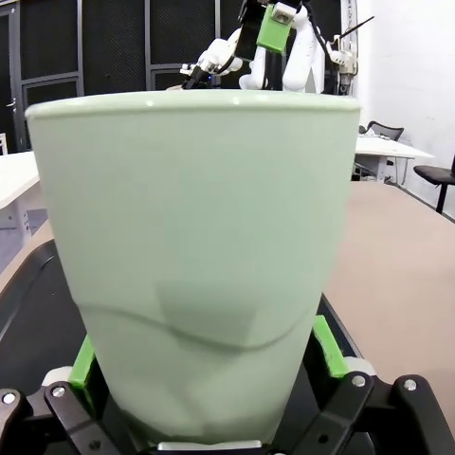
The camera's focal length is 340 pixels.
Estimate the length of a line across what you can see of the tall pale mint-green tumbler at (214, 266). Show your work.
Physical size ≈ 6.4 cm
Endpoints: (63, 266), (331, 266)
Size in the image = 331 - 63 = 268 px
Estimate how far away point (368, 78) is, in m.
3.904
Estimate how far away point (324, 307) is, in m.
0.242
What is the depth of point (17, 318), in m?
0.247
